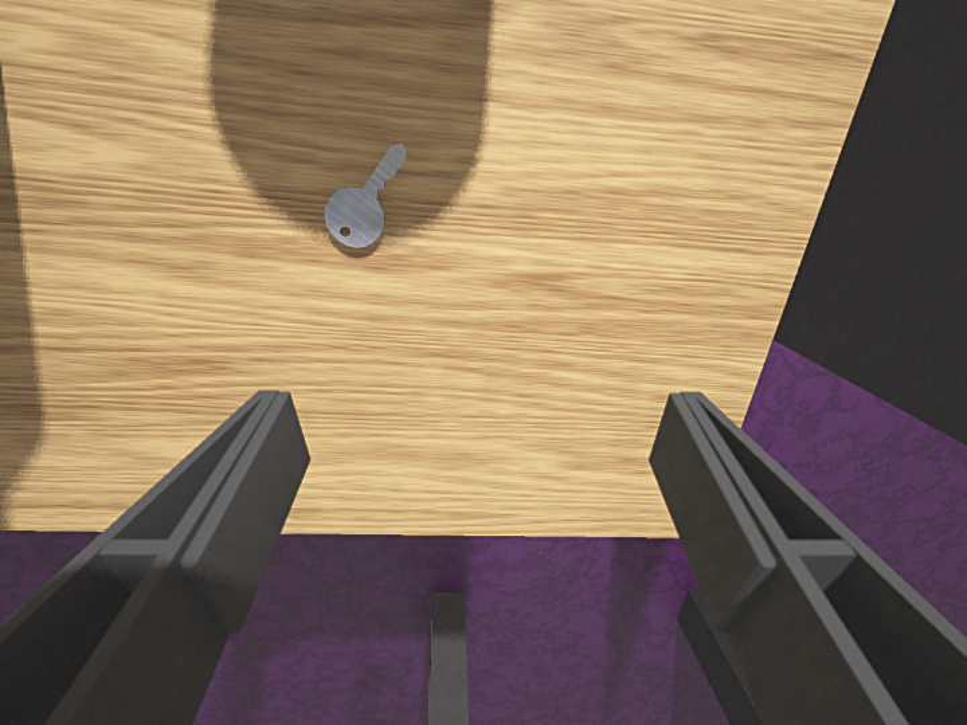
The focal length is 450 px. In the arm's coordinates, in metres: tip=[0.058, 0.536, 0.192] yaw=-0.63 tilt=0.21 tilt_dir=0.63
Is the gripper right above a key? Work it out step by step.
Key: pixel (363, 203)
Spot straight below the gripper: (462, 278)
Offset right in the image ~ -0.038 m
Offset up in the image ~ 0.030 m
Image right, in the arm's axes = (cos(yaw), sin(yaw)) = (cos(-0.63), sin(-0.63)) = (0.808, -0.589)
Image up, in the arm's axes = (-sin(yaw), cos(yaw)) = (0.589, 0.808)
Move = offset right * image right + offset up * image up = -0.038 * (0.808, -0.589) + 0.030 * (0.589, 0.808) = (-0.013, 0.047) m
New position = tip + move = (0.058, 0.536) + (-0.013, 0.047) = (0.045, 0.583) m
Distance to move = sqrt((-0.013)**2 + 0.047**2) = 0.049 m
Lined up (within 0.02 m)? 0.049 >= 0.02, so no
